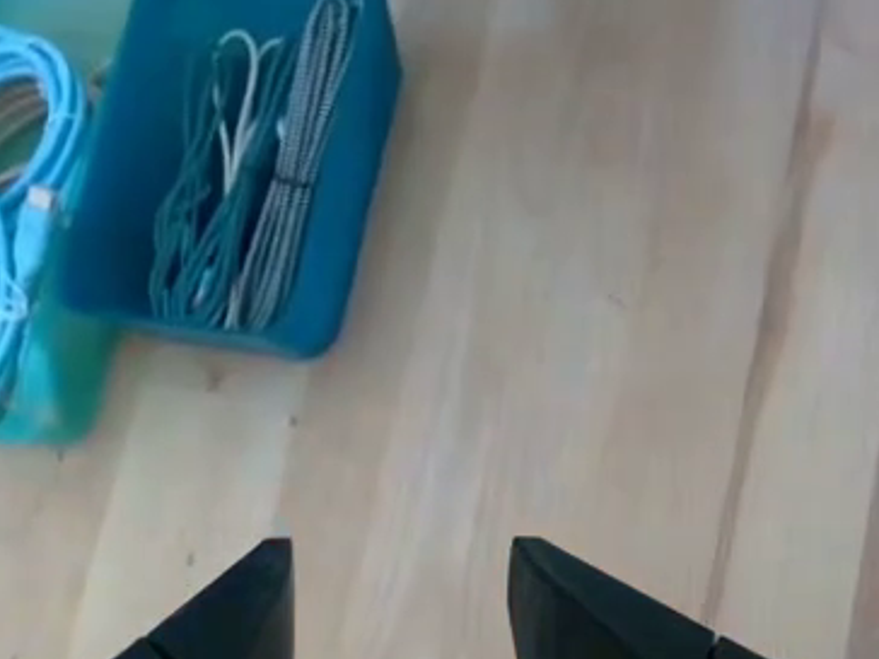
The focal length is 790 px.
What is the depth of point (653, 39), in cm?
35.1
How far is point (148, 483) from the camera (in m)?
0.402
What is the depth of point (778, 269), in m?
0.313
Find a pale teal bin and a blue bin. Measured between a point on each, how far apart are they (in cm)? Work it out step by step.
Pale teal bin: pixel (73, 360), depth: about 39.6 cm
Blue bin: pixel (112, 216), depth: about 38.9 cm
Difference across the image: about 7.5 cm
Depth difference = 39.6 - 38.9 = 0.7 cm
Distance = sqrt(difference across the image^2 + depth difference^2) = sqrt(7.5^2 + 0.7^2) = 7.5 cm
